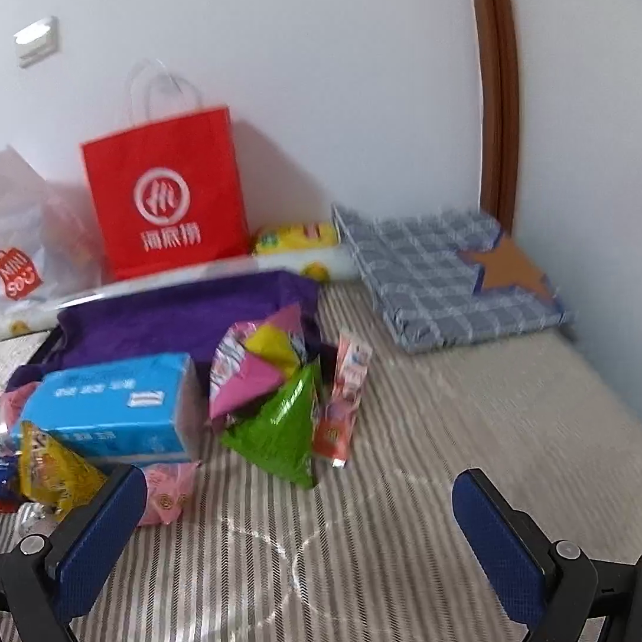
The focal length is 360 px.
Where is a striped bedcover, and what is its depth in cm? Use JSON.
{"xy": [342, 604], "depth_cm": 17.5}
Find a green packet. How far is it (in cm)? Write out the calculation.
Location: (273, 439)
Endpoints: (236, 423), (314, 425)
Size in pixels = √((314 − 236)² + (425 − 423)²) = 78 px
Real size ≈ 5.4 cm
Depth = focal length × real size ÷ size in pixels = 360 × 5.4 ÷ 78 = 24.9 cm
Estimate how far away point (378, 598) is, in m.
0.175
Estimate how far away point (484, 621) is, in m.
0.151
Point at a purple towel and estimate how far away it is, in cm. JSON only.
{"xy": [178, 319], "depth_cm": 45.7}
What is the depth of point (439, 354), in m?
0.356
